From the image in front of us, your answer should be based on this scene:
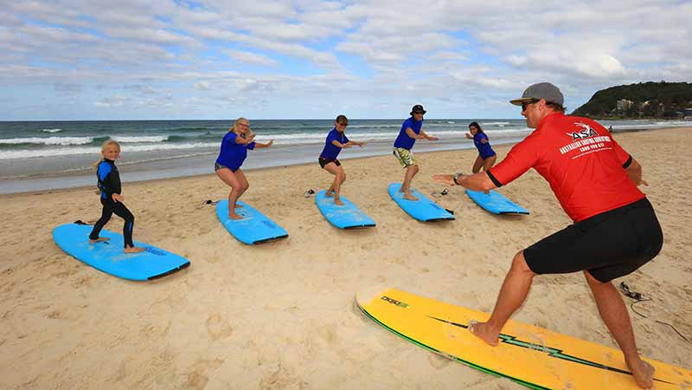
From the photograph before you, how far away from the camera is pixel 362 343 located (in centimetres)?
371

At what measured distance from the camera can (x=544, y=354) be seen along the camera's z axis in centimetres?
339

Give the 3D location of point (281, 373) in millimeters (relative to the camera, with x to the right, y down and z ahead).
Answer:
(-612, 1696, 3312)

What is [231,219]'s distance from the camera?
6.72 metres

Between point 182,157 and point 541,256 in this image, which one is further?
point 182,157

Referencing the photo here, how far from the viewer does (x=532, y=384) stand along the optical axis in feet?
9.96

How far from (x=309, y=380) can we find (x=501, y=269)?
363cm

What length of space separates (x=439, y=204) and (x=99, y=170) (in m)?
6.67

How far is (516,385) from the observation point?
3172 mm

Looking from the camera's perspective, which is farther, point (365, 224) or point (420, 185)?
point (420, 185)

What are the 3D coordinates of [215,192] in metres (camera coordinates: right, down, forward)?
(-3.48, -0.06, 9.31)

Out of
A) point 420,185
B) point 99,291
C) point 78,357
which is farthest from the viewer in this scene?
point 420,185

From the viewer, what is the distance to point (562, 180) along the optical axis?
8.95 feet

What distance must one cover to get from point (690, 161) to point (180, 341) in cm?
1803

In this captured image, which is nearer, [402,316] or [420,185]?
[402,316]

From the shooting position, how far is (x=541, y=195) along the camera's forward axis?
909cm

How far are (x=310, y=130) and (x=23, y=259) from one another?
4419 centimetres

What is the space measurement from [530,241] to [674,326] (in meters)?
2.64

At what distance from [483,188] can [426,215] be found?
4.15 m

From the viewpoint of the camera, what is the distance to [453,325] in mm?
3805

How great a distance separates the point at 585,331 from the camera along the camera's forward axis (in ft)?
13.3

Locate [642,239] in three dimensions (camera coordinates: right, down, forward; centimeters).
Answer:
(218, 33, 256)

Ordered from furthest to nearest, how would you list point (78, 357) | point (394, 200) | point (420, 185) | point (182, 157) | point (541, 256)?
point (182, 157)
point (420, 185)
point (394, 200)
point (78, 357)
point (541, 256)
